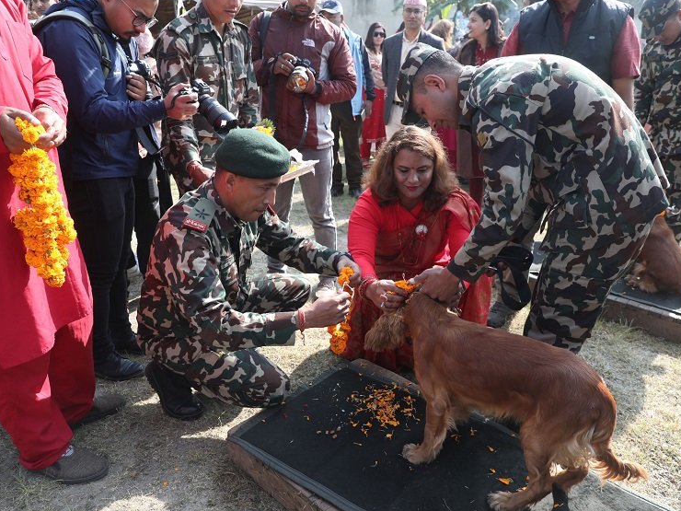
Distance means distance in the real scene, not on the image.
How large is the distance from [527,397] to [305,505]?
1.18 metres

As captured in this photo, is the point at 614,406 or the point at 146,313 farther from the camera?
the point at 146,313

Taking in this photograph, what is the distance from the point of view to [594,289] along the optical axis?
2803 mm

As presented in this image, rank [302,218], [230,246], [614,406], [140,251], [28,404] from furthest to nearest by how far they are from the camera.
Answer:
[302,218]
[140,251]
[230,246]
[28,404]
[614,406]

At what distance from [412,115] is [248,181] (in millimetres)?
1290

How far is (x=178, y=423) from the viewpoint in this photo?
334 centimetres

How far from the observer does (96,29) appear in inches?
123

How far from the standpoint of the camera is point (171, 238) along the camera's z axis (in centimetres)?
282

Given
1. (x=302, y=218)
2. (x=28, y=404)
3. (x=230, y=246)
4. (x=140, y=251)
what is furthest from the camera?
(x=302, y=218)

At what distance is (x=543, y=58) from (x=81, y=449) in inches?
127

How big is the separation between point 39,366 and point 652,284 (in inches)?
184

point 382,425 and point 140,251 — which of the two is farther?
point 140,251

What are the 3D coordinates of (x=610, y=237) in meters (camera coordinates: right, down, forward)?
(1.39, -0.09, 2.67)

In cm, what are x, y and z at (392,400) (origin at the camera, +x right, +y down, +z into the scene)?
(32, 89, 324)

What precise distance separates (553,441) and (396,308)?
107 cm

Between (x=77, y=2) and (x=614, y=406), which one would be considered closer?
(x=614, y=406)

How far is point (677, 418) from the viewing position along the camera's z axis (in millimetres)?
3424

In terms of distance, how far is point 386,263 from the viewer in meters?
3.82

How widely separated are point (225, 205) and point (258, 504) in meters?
1.59

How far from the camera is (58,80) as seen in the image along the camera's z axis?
2.85 meters

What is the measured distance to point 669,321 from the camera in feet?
14.0

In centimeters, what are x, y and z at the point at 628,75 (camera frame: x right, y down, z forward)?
(228, -142, 412)

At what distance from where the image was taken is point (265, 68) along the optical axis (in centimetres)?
475
